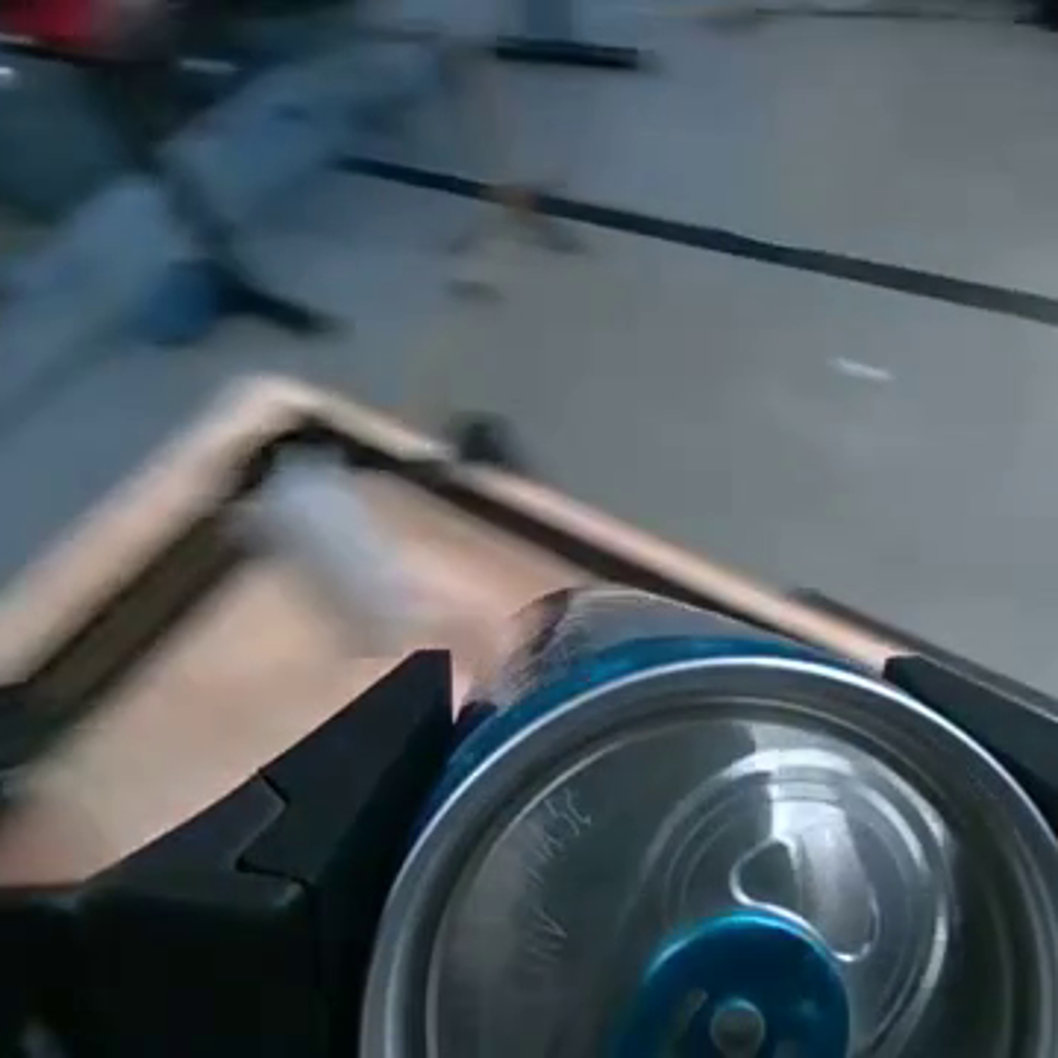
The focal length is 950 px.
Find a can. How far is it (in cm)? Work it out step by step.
Pixel: (739, 868)
Opposite edges: (424, 822), (1044, 822)
Span in pixels = 1044 - 424 = 620 px
Real span ≈ 4.8 cm
Depth = focal length · real span / span in pixels = 950 · 4.8 / 620 = 7.4 cm
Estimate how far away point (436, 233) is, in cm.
275.5
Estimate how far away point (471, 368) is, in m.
2.286
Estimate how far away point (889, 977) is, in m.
0.072
